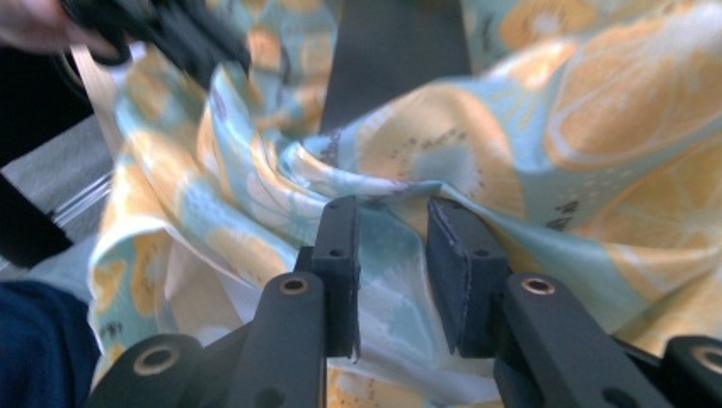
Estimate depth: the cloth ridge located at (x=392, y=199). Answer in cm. 10.2 centimetres
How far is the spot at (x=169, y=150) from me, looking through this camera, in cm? 14.7 centimetres
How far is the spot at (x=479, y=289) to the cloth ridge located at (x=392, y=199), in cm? 3.7 centimetres
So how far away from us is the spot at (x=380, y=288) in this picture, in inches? 3.9 inches
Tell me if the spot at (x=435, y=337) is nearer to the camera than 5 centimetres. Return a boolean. False
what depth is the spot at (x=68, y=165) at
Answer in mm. 1420 millimetres
